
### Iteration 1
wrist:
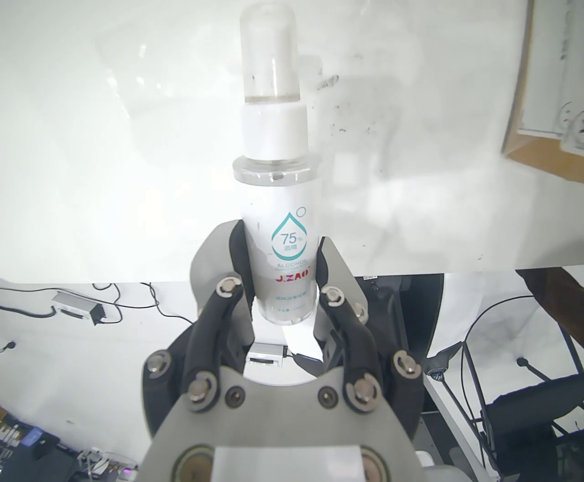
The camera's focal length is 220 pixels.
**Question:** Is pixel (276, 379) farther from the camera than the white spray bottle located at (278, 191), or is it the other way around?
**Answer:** pixel (276, 379)


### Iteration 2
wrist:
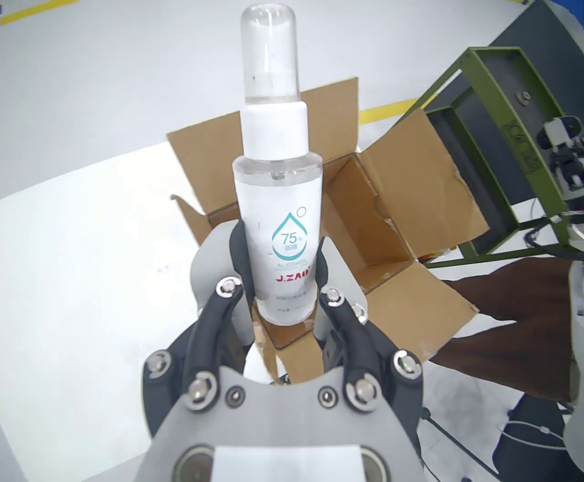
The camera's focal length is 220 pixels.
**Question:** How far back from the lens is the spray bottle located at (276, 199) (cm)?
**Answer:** 9.2

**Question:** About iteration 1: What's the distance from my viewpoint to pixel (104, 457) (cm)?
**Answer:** 293.9

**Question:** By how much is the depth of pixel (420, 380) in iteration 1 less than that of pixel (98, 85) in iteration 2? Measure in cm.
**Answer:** 101.7

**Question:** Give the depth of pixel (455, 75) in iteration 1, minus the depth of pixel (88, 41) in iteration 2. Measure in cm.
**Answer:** -99.8

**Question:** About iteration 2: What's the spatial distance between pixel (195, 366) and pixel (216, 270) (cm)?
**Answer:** 3.9

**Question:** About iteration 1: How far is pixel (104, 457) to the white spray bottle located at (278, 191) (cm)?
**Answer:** 519.2

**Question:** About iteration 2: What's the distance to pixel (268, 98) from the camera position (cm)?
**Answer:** 8.1

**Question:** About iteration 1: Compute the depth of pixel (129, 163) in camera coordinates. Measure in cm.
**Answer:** 15.9

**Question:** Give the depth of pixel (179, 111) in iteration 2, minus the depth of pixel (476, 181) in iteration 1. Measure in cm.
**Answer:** 101.2

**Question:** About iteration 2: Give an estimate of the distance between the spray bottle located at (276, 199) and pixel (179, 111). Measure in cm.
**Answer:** 140.0

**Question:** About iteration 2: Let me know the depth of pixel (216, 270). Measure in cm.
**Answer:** 9.4

